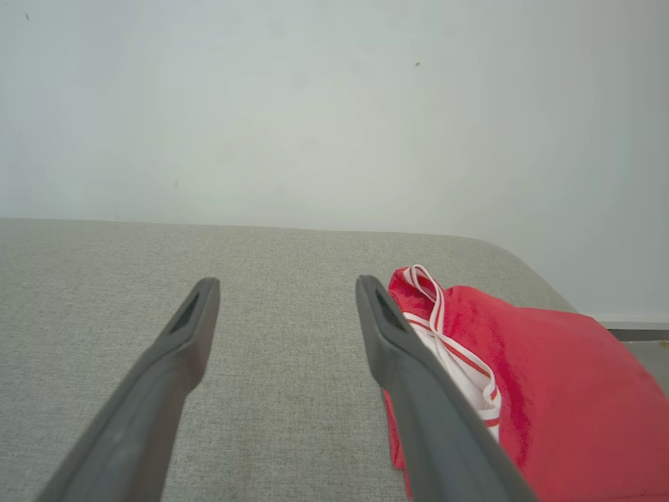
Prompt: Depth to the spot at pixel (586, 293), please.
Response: 761mm

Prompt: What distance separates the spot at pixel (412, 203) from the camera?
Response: 630mm

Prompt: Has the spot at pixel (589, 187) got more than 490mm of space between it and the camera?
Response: yes

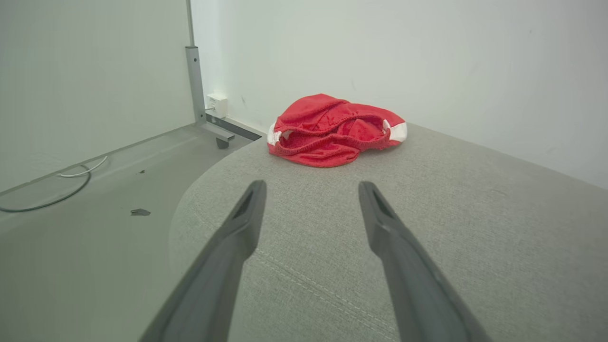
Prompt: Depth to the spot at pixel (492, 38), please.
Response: 538mm

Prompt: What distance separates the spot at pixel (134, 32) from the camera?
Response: 669mm

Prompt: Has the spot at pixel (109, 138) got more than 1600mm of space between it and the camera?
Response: no

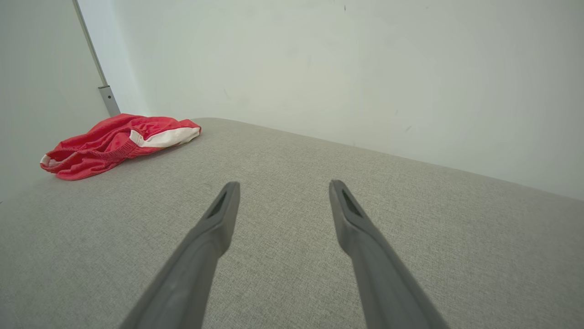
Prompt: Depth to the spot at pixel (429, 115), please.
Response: 490mm

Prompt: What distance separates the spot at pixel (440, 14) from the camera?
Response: 406mm

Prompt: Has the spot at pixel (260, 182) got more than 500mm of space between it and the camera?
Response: no

